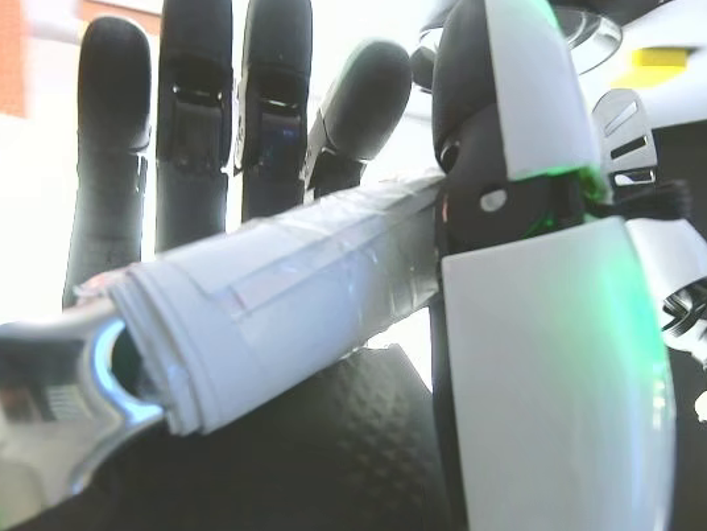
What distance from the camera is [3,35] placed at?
0.16 meters

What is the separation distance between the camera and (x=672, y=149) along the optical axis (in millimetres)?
574

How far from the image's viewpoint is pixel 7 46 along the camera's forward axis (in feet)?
0.54

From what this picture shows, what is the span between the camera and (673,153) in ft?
1.88
